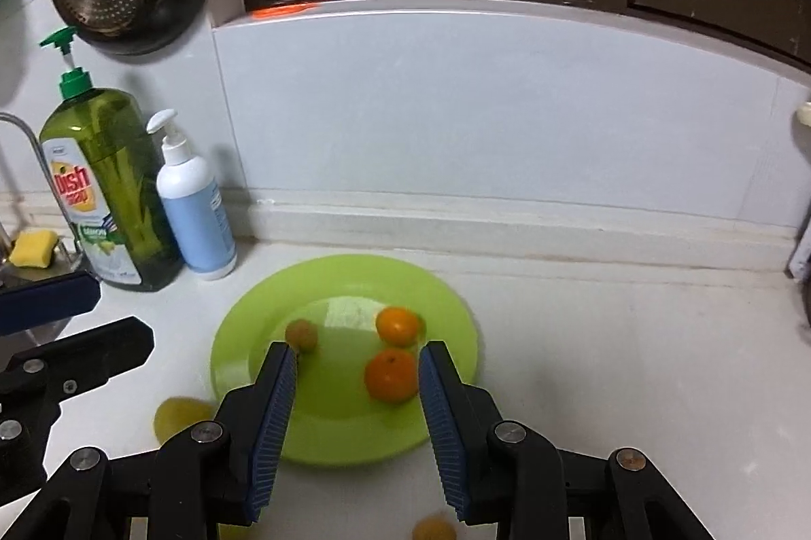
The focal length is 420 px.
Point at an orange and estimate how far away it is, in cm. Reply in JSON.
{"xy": [390, 375], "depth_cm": 28.7}
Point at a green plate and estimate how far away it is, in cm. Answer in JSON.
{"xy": [337, 427], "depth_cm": 28.4}
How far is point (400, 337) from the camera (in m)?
0.33
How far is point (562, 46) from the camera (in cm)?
30.3
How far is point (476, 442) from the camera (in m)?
0.07
